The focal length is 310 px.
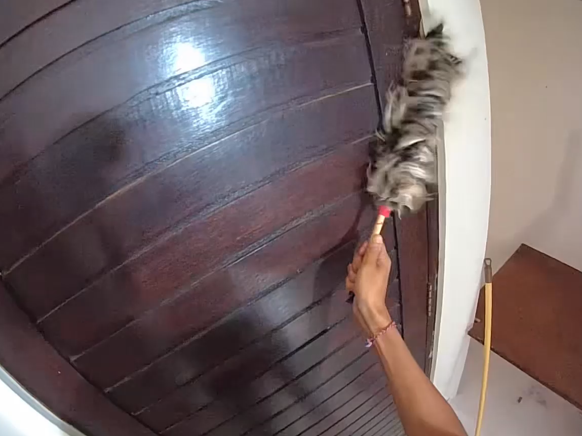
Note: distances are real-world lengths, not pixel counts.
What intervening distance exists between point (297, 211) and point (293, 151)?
0.10 m

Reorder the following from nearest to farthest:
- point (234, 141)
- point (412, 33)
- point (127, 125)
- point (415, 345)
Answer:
point (127, 125)
point (234, 141)
point (412, 33)
point (415, 345)

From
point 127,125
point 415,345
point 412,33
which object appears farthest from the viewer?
point 415,345

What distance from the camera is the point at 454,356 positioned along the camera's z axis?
1.00 meters

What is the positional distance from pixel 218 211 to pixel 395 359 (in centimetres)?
32.7

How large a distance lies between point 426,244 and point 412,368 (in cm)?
35.2

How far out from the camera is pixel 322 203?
1.608 ft

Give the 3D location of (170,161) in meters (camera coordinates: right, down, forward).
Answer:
(-0.149, -0.070, 0.358)

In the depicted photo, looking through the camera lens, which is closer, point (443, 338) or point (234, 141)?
point (234, 141)

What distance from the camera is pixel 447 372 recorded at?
103.9 cm

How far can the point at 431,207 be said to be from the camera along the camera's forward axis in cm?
61.9

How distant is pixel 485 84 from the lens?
0.55m

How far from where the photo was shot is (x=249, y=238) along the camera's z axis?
449 millimetres

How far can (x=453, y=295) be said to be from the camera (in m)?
0.79

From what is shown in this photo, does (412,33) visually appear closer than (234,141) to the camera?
No

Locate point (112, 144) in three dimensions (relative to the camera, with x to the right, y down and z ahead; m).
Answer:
(-0.222, -0.092, 0.332)

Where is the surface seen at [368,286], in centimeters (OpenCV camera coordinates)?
(11.5, 10.3, 44.6)

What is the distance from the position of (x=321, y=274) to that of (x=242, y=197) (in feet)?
0.71

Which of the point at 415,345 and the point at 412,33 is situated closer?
the point at 412,33

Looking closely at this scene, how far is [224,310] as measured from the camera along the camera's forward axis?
0.48 m

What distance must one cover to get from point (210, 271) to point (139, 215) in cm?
13.3

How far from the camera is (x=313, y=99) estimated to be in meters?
0.42

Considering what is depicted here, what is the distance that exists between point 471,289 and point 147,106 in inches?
38.16
